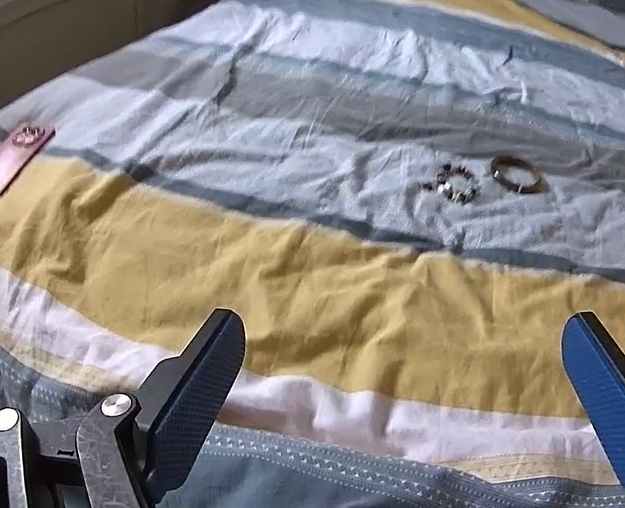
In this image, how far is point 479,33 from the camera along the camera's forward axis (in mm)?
1074

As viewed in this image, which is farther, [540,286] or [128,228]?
[128,228]

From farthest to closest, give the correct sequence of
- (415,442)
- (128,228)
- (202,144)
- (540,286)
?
(202,144) > (128,228) > (540,286) > (415,442)

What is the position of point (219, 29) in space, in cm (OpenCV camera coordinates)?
(-23.6, -50.1, 90.3)

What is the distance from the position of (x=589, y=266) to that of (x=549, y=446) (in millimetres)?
243

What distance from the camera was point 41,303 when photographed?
35.4 centimetres

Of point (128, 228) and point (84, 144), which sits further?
point (84, 144)

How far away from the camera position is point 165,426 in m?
0.078

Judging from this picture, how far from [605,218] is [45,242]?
671 millimetres

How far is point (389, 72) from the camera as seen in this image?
0.779 meters

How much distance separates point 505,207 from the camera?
49.0cm

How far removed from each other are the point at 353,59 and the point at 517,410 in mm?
733

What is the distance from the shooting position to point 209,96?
64.4cm

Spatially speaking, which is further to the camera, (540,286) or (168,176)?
(168,176)

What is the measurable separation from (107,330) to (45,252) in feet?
0.397

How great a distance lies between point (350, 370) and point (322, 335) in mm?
38

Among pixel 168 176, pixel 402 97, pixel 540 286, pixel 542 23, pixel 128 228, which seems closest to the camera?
pixel 540 286

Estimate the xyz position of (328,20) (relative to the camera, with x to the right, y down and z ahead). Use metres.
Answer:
(0.023, -0.604, 1.030)

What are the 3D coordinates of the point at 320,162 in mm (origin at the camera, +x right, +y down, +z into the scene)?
(9, -112, 536)

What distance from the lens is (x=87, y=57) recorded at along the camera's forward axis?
4.428ft

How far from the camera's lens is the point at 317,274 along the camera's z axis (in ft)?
1.342

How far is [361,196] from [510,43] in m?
0.906

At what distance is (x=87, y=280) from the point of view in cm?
39.2
